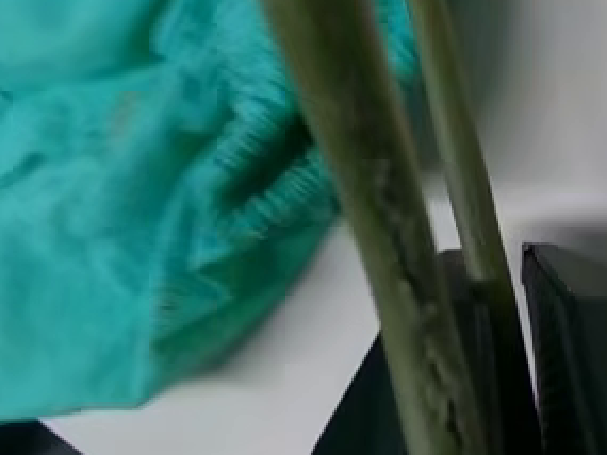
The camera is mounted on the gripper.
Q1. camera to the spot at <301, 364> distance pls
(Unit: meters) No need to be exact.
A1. 0.13

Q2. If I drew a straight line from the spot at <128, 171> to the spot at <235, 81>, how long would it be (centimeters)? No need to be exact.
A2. 3

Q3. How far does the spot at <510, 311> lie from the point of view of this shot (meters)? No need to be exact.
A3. 0.08

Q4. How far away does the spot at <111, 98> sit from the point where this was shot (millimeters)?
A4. 150

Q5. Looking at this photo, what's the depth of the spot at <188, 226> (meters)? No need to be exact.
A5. 0.13

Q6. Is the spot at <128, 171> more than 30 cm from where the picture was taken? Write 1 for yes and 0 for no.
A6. 0

